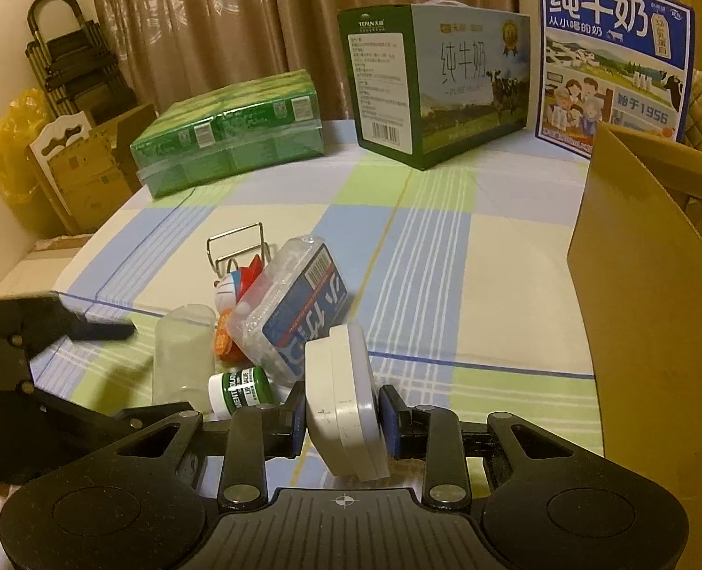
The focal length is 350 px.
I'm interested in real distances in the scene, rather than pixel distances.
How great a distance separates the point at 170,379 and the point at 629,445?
0.297 metres

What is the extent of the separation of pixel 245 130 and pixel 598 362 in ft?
1.491

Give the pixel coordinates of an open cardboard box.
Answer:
(650,312)

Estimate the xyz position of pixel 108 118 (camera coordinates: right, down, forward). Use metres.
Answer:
(-1.212, -0.869, 1.320)

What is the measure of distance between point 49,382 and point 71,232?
122.1cm

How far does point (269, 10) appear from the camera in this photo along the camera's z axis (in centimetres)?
104.0

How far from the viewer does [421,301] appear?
10.10 inches

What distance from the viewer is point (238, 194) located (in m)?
0.419

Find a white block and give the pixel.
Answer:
(345, 405)

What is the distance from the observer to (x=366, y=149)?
46.5cm

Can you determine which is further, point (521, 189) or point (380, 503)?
point (521, 189)

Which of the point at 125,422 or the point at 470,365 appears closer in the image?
the point at 125,422

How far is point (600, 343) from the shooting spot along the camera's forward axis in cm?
18.5

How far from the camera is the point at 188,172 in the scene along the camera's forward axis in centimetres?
43.8

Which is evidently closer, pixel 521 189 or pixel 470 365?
pixel 470 365

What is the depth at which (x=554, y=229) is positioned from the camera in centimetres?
30.1

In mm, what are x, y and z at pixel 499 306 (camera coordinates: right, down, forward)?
(109, 15, 244)

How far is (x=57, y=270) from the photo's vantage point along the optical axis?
917mm

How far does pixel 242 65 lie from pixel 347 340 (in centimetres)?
156.0

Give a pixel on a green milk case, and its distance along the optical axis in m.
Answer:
(429, 81), 0.333 m

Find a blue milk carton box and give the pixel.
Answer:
(613,63)
